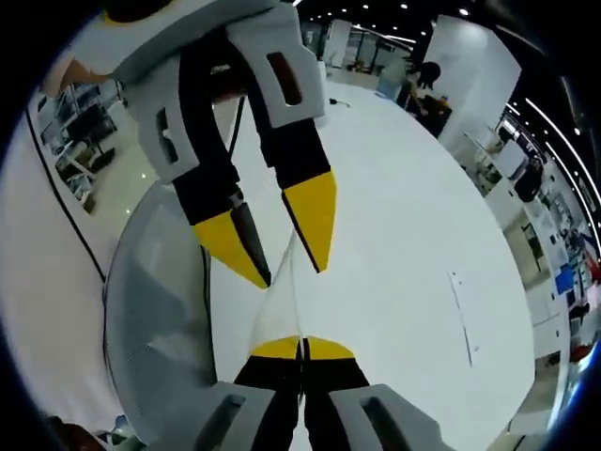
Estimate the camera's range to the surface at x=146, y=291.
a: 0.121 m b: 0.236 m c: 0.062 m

b

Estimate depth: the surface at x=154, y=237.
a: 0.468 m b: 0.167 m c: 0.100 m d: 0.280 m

d

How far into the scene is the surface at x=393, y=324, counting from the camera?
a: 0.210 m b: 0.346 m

b

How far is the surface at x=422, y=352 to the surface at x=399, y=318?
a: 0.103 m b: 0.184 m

a

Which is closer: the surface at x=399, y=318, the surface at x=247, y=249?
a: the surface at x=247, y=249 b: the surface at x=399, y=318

a

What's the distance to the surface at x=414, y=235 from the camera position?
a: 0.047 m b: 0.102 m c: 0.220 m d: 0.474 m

d

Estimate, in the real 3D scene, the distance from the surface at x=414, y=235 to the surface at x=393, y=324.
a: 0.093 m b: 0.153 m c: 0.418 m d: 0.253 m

d

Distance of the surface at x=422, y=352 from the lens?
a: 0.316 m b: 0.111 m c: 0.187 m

a

